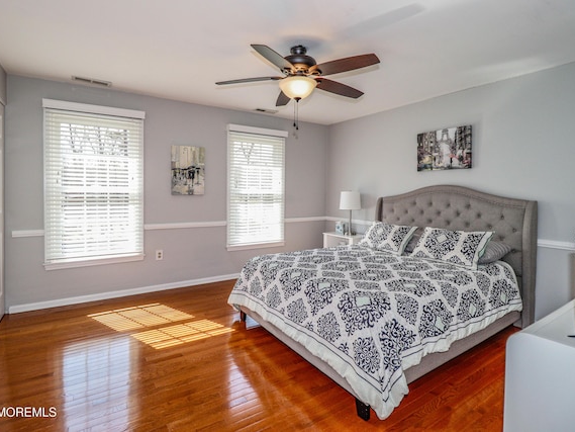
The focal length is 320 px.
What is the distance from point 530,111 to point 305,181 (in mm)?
3089

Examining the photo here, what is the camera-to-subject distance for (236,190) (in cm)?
479

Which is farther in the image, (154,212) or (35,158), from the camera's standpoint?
(154,212)

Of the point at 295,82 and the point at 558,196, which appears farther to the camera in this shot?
the point at 558,196

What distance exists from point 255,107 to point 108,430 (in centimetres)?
395

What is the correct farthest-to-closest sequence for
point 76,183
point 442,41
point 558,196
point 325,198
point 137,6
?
point 325,198 → point 76,183 → point 558,196 → point 442,41 → point 137,6

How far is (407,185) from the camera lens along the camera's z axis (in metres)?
4.36

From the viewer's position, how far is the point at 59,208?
356cm

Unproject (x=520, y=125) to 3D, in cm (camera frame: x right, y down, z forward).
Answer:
(233, -90, 330)

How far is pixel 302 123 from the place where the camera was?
5372 millimetres

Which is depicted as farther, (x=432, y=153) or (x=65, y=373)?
(x=432, y=153)

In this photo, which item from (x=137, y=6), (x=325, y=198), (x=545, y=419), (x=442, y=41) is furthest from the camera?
(x=325, y=198)

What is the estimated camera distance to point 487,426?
186cm

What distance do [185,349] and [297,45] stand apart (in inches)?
106

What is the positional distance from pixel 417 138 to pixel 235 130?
8.11 feet

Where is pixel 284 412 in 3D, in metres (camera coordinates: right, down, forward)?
(-0.02, 1.18, 1.95)

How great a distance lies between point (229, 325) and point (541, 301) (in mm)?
3035

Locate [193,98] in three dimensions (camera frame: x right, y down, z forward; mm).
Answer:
(-1217, -1514, 4144)

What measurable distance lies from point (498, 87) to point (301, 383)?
3.49 meters

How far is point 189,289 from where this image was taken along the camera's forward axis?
4305mm

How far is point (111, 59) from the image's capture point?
2.93m

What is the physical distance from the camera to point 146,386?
216 cm

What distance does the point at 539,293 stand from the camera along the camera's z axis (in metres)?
3.20
